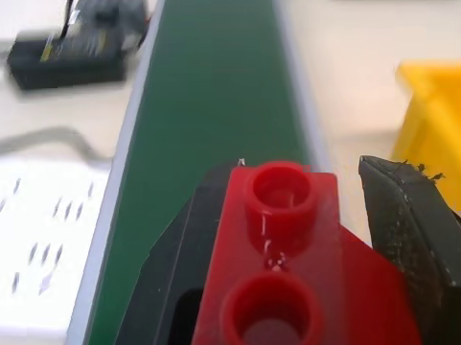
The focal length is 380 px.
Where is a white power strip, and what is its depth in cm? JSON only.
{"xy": [33, 213], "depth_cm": 20.0}
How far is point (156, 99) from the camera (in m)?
0.200
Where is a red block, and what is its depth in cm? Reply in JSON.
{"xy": [298, 292], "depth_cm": 5.7}
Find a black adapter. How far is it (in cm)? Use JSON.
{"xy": [90, 57], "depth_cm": 31.2}
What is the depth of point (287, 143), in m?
0.179
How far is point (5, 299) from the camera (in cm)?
16.7
